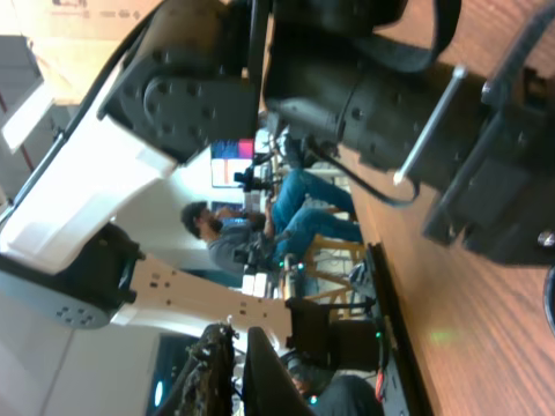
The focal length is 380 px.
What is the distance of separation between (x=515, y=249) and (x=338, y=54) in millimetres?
116

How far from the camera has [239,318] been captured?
1.381 feet

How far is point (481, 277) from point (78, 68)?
2.767ft

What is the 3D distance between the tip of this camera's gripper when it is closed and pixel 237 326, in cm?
33.7

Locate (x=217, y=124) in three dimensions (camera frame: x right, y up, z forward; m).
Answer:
(-0.029, 0.041, 0.181)

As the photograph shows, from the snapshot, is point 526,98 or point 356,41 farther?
point 356,41

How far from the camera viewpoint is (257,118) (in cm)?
18.2

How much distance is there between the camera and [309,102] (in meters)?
0.185

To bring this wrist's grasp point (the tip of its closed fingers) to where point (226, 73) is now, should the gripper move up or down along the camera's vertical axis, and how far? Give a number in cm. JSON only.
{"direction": "up", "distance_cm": 9.6}

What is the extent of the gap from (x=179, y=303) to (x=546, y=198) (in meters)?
0.322

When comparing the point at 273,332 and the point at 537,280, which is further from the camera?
the point at 273,332

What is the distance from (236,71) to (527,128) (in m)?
0.121

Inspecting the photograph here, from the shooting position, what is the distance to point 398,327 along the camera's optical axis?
0.474m

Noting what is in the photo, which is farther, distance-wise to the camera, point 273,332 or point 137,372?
point 137,372

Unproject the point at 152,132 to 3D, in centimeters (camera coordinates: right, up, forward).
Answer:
(-6.5, 3.9, 18.8)

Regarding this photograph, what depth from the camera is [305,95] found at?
0.184 m

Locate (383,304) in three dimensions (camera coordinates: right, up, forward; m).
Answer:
(0.136, -0.126, 0.501)

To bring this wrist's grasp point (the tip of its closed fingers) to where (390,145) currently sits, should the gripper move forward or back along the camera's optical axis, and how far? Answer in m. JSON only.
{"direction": "forward", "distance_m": 0.084}

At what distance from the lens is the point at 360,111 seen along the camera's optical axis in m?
0.178

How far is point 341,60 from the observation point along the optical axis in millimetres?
176

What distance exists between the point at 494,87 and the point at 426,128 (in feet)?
0.093

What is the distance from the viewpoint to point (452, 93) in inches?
6.46

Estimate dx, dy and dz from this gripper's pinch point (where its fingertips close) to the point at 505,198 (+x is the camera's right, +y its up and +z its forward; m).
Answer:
(0.099, 0.038, 0.062)

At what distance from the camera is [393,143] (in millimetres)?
178

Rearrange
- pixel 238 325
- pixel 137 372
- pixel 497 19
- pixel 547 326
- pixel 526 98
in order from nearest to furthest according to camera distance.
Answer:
pixel 526 98, pixel 547 326, pixel 497 19, pixel 238 325, pixel 137 372

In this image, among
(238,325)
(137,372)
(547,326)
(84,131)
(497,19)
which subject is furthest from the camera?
(137,372)

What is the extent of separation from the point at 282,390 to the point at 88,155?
190mm
